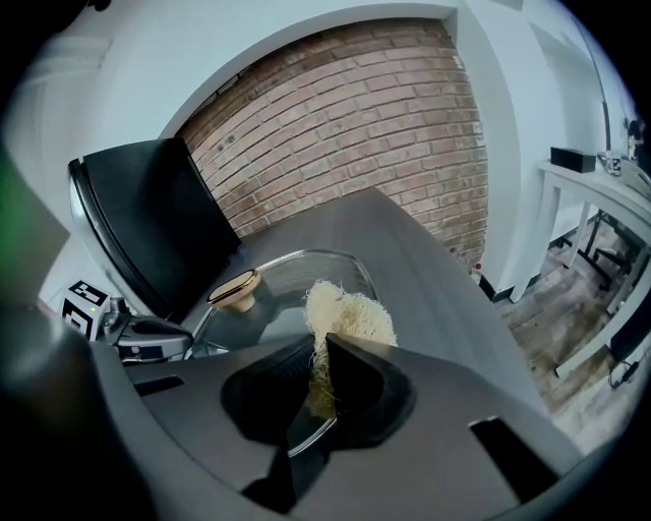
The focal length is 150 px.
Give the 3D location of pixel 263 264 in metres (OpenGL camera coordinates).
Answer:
(-0.148, -0.017, -0.357)

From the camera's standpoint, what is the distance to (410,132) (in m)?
0.45

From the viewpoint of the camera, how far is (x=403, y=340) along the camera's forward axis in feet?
0.35

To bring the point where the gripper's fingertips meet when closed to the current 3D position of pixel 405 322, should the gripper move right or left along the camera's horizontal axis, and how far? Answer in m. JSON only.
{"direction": "right", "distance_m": 0.078}

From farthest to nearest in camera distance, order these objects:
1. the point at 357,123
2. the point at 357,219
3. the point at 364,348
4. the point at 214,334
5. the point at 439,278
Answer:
the point at 357,123, the point at 357,219, the point at 214,334, the point at 439,278, the point at 364,348

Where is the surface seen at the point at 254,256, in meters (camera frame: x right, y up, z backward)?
(-0.210, 0.000, -0.434)

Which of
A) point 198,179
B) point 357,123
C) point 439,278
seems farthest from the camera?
point 357,123

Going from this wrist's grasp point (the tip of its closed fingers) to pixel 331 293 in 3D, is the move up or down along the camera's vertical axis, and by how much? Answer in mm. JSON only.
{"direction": "up", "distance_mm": 23}

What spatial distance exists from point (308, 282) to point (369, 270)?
91 mm

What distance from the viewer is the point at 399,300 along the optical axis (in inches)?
5.55

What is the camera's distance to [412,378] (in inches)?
1.75

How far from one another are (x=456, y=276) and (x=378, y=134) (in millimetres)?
599

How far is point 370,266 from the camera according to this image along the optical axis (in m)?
0.20

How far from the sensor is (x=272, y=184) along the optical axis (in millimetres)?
619

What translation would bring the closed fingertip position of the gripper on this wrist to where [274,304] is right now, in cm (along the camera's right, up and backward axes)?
(-6.7, -1.7, -10.6)

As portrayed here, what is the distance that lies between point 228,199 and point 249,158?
0.24 metres

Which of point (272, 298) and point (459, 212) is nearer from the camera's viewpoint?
point (272, 298)

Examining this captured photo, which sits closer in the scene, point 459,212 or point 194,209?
point 194,209

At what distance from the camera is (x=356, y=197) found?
0.52 metres

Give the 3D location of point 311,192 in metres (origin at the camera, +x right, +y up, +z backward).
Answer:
(-0.056, 0.276, -0.626)

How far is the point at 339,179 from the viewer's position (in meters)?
0.59

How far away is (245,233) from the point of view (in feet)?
2.52

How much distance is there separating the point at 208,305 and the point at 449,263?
45.4 centimetres

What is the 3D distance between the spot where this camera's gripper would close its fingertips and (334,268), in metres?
0.13

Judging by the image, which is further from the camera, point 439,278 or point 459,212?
point 459,212

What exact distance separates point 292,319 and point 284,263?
153 mm
